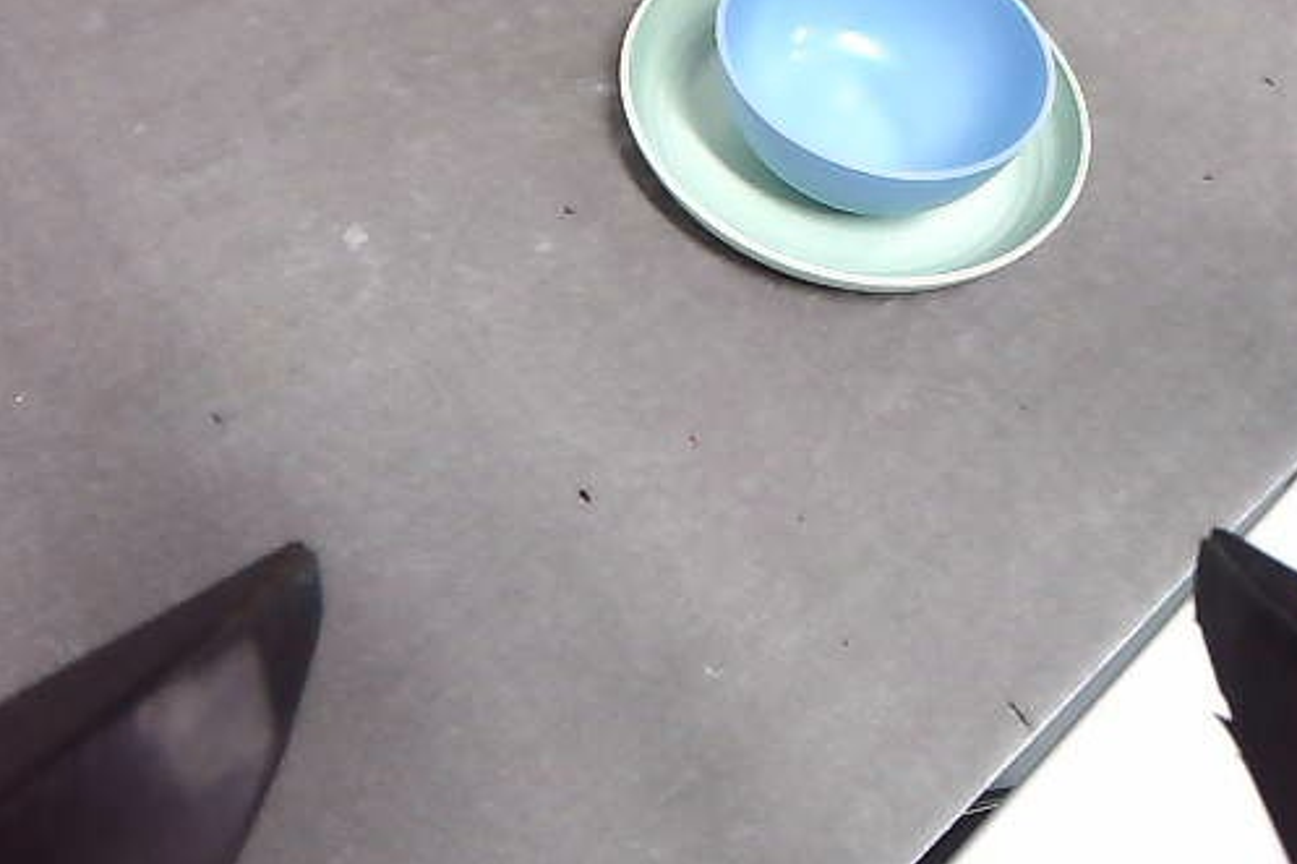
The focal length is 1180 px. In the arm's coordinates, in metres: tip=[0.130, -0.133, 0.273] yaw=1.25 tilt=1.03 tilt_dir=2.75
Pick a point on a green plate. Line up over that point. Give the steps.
Green plate: at (956, 244)
Going straight down, the gripper lands: below the picture
Gap right in the picture ≈ 0.108 m
Gap up in the picture ≈ 0.259 m
Picture right, in the arm's axes = (cos(yaw), sin(yaw)) = (cos(1.25), sin(1.25)) = (0.315, 0.949)
Picture up, in the arm's axes = (-sin(yaw), cos(yaw)) = (-0.949, 0.315)
Move = gap right · picture right + gap up · picture up = 0.108 · (0.315, 0.949) + 0.259 · (-0.949, 0.315) = (-0.212, 0.184) m
New position = tip + move = (0.130, -0.133) + (-0.212, 0.184) = (-0.082, 0.051) m
Distance to move = √((-0.212)² + 0.184²) = 0.281 m
Already lined up (within 0.02 m)? 0.281 ≥ 0.02, so no
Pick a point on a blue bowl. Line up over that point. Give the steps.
Blue bowl: at (885, 61)
Going straight down, the gripper lands: below the picture
Gap right in the picture ≈ 0.082 m
Gap up in the picture ≈ 0.351 m
Picture right, in the arm's axes = (cos(yaw), sin(yaw)) = (cos(1.25), sin(1.25)) = (0.315, 0.949)
Picture up, in the arm's axes = (-sin(yaw), cos(yaw)) = (-0.949, 0.315)
Move = gap right · picture right + gap up · picture up = 0.082 · (0.315, 0.949) + 0.351 · (-0.949, 0.315) = (-0.307, 0.188) m
New position = tip + move = (0.130, -0.133) + (-0.307, 0.188) = (-0.177, 0.055) m
Distance to move = √((-0.307)² + 0.188²) = 0.360 m
Already lined up (within 0.02 m)? 0.360 ≥ 0.02, so no
